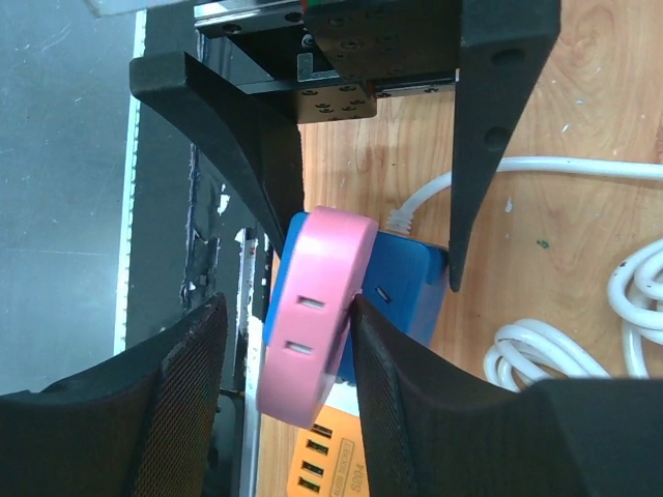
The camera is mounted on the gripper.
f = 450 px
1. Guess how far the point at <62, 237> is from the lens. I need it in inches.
14.0
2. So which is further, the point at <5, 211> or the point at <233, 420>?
point at <5, 211>
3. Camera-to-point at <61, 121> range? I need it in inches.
14.0
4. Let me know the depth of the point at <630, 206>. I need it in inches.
8.7
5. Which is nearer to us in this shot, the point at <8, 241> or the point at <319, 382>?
point at <319, 382>
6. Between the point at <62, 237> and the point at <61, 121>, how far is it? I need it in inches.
3.8
